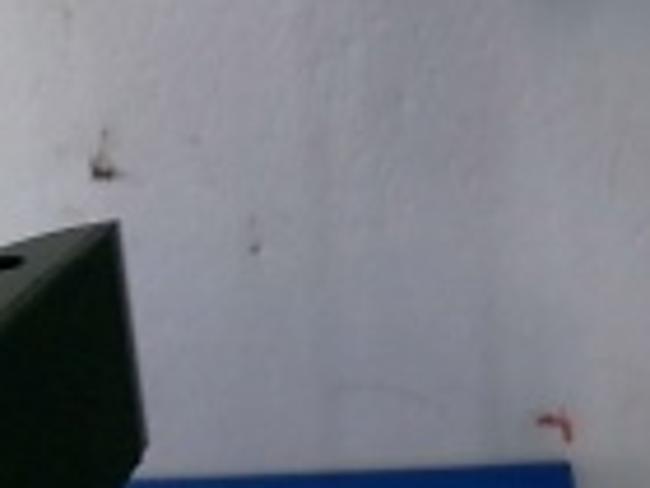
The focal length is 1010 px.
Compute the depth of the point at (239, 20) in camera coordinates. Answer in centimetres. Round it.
The camera's distance to the point at (239, 20) comes out to 26 centimetres.
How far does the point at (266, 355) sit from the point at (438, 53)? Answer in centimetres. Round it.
The straight-line distance between the point at (438, 53) and the point at (266, 355) is 9 centimetres.
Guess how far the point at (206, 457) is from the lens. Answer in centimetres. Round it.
The camera's distance to the point at (206, 457) comes out to 29 centimetres.
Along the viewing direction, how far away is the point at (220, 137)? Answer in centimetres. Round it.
The camera's distance to the point at (220, 137) comes out to 26 centimetres.
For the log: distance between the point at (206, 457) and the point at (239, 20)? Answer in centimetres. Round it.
The distance of the point at (206, 457) from the point at (239, 20) is about 12 centimetres.
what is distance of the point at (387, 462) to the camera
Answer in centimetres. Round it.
The depth at the point at (387, 462) is 28 centimetres.
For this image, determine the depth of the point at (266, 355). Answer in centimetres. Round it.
Seen from the camera, the point at (266, 355) lies at a depth of 28 centimetres.
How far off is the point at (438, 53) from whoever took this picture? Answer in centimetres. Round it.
The point at (438, 53) appears at a camera distance of 25 centimetres.
